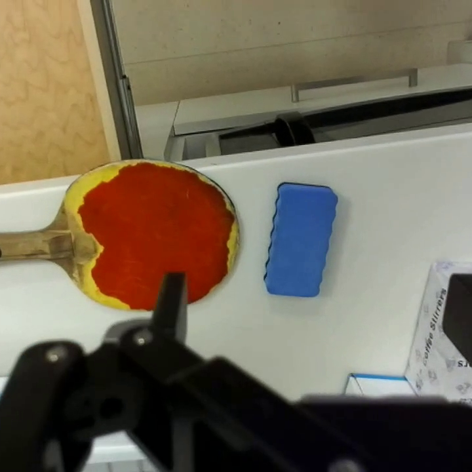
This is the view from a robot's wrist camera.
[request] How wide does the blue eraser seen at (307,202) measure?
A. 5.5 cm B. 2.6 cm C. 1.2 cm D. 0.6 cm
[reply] A
